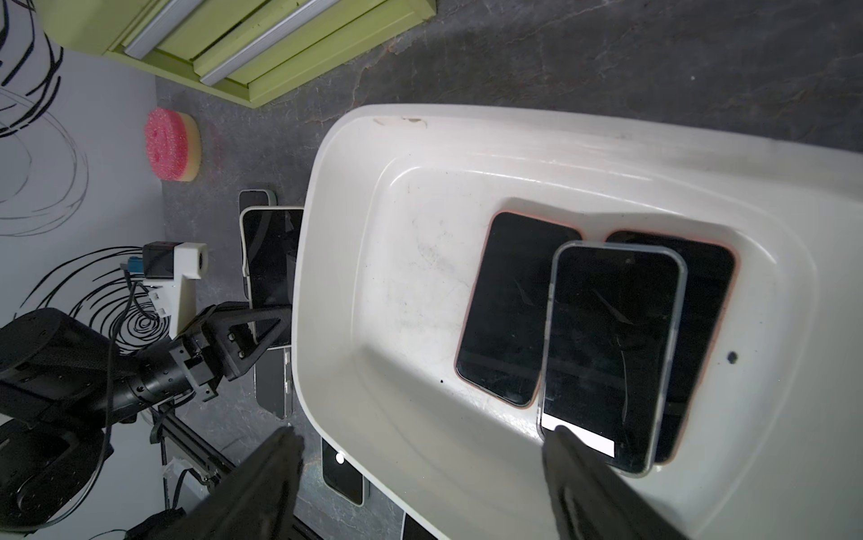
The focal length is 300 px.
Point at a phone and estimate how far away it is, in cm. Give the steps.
Position in the image: (346, 480)
Endpoints: (321, 457), (364, 500)
Size in the image = sqrt((364 - 321)**2 + (500 - 457)**2) = 61 px
Physical size ~ 7.8 cm
Distance from the camera = focal length * physical size / size in the image = 300 * 7.8 / 61 = 38.4 cm
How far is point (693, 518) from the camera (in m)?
0.207
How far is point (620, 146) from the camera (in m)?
0.166
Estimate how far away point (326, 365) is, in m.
0.315
